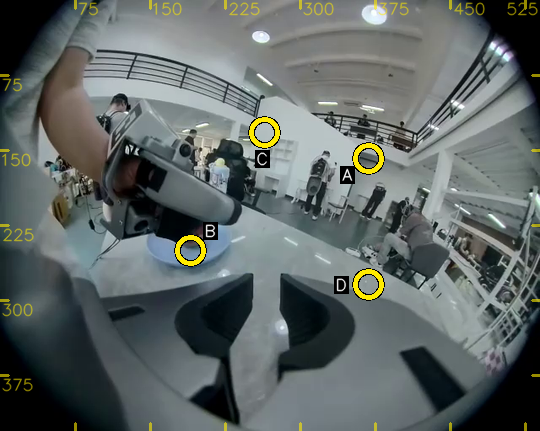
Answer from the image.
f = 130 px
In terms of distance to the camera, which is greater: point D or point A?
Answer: Point A.
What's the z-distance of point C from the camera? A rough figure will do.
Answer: Approximately 4.4 meters.
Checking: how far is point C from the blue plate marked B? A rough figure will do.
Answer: Approximately 5.2 meters.
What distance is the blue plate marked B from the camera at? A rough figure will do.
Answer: Approximately 0.3 meters.
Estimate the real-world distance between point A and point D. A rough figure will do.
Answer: Approximately 6.0 meters.
